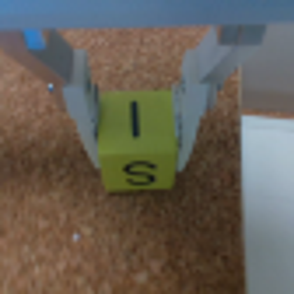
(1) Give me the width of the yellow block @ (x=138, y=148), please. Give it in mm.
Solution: 34 millimeters
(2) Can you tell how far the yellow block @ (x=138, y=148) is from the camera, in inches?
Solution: 6.4 inches
